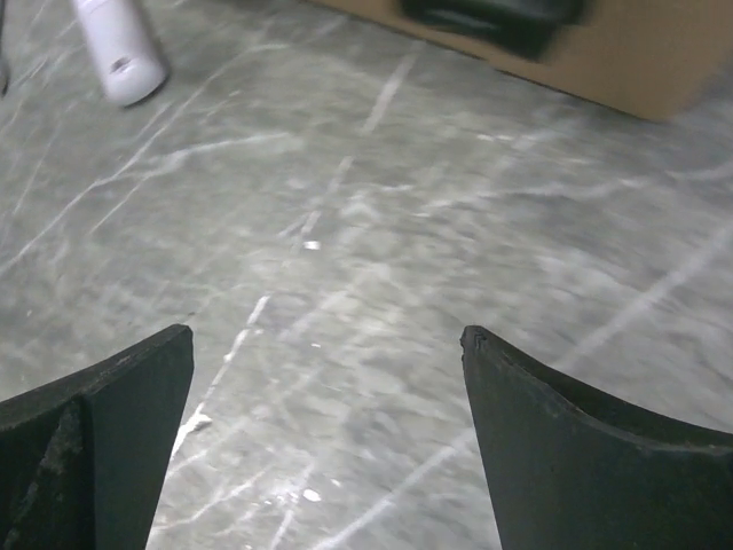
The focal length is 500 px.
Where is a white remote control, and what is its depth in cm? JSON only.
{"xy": [129, 68], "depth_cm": 34.4}
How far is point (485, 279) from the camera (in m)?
0.276
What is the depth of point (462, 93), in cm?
30.4
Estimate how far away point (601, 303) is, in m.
0.259
